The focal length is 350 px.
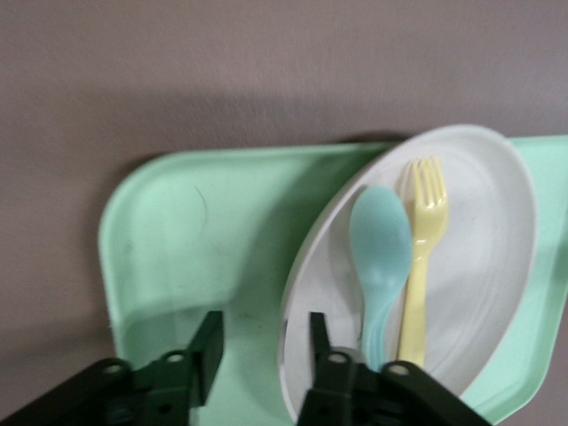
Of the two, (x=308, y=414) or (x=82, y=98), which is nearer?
(x=308, y=414)

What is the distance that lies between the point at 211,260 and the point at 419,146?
0.400 feet

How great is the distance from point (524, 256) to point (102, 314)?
0.886 feet

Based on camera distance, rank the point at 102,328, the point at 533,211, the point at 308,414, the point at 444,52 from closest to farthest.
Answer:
the point at 308,414 < the point at 102,328 < the point at 444,52 < the point at 533,211

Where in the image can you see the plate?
[298, 293]

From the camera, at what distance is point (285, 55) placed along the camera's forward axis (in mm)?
156

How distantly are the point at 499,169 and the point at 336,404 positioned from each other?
0.190 m

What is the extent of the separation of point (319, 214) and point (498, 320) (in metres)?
0.178

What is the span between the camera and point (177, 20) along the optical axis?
0.133m

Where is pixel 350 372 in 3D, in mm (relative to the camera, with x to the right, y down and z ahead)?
(20, 50, 110)

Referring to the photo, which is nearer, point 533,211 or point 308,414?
point 308,414

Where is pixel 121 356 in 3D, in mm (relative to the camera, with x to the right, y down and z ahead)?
(-67, 56, 138)

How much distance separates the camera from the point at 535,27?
0.756ft

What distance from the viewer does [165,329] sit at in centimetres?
15.6

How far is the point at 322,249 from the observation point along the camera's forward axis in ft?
0.575

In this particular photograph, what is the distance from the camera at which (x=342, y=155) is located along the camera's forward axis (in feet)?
0.582

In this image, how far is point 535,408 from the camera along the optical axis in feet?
1.224

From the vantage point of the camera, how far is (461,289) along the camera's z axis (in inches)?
9.40
